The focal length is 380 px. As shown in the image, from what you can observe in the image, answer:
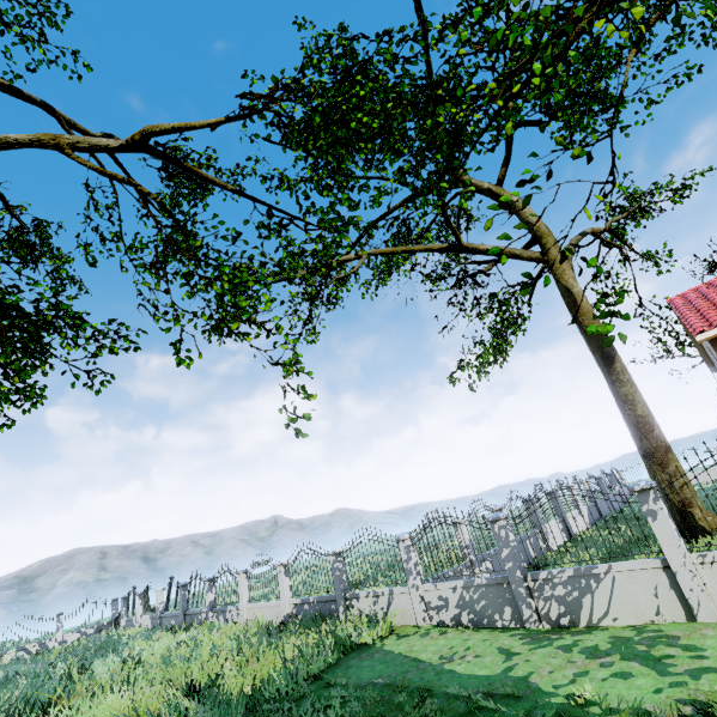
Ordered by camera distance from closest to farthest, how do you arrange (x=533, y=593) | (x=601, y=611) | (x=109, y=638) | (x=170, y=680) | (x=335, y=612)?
(x=601, y=611) → (x=533, y=593) → (x=170, y=680) → (x=335, y=612) → (x=109, y=638)

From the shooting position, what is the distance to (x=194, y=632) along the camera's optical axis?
56.5 ft

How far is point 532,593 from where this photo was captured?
892 cm

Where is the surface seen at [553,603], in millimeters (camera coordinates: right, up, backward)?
(4324, -5415, -8502)

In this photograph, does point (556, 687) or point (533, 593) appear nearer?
point (556, 687)

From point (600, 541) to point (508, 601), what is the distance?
29.4 feet

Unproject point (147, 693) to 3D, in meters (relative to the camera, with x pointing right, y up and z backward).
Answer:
(-5.21, -8.27, -9.56)

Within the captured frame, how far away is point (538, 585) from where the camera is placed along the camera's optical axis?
8767mm

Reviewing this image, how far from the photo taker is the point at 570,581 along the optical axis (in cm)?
834

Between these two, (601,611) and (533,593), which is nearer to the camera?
(601,611)

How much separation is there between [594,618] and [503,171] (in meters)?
18.7

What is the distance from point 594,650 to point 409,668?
3.48 meters

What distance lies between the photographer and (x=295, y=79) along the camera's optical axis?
9.44 m

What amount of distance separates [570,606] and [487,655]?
7.35 feet

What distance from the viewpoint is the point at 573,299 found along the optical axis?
16.2 m

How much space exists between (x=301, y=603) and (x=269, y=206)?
13.7 meters

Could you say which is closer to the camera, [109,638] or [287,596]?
[287,596]

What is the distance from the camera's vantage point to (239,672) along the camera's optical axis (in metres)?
9.96

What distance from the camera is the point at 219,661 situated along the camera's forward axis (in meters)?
11.1

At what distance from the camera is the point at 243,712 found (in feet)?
25.3

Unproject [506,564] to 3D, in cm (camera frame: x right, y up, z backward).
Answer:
(356, -491, -919)

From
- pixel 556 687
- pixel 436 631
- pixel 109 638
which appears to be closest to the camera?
pixel 556 687

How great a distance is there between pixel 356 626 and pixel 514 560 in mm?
4665
